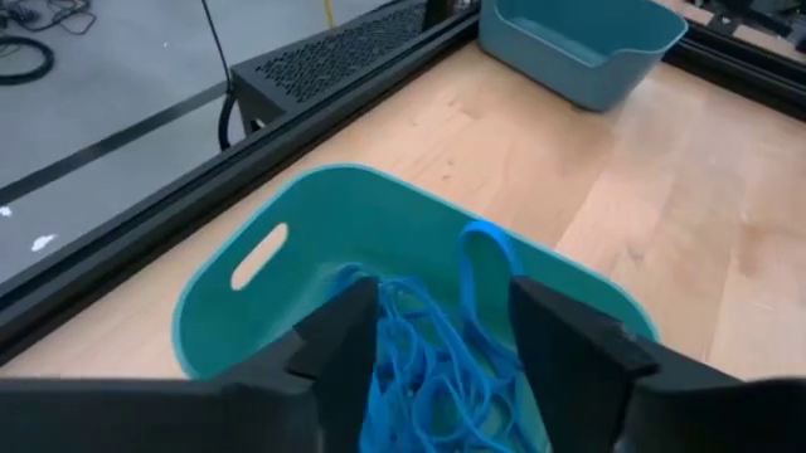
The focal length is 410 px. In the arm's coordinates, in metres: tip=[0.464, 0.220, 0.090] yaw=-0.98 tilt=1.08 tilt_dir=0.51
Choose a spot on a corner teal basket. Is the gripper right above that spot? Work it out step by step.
Corner teal basket: pixel (586, 45)
Where the gripper would land: (410, 384)
Gap right in the image ≈ 0.168 m
Gap up in the image ≈ 0.324 m
Image right, in the arm's axes = (cos(yaw), sin(yaw)) = (cos(-0.98), sin(-0.98)) = (0.557, -0.830)
Image up, in the arm's axes = (-sin(yaw), cos(yaw)) = (0.830, 0.557)
Move = gap right × image right + gap up × image up = 0.168 × (0.557, -0.830) + 0.324 × (0.830, 0.557) = (0.362, 0.041) m
New position = tip + move = (0.464, 0.220) + (0.362, 0.041) = (0.826, 0.261) m
Distance to move = √(0.362² + 0.041²) = 0.364 m
Lined up (within 0.02 m)? 0.364 ≥ 0.02, so no
